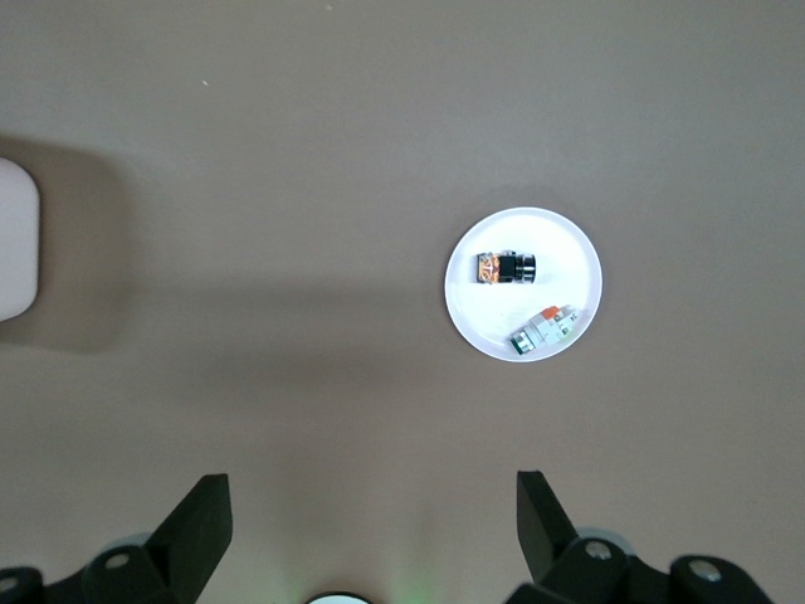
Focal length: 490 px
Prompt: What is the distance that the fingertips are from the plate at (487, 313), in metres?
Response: The gap is 0.449 metres.

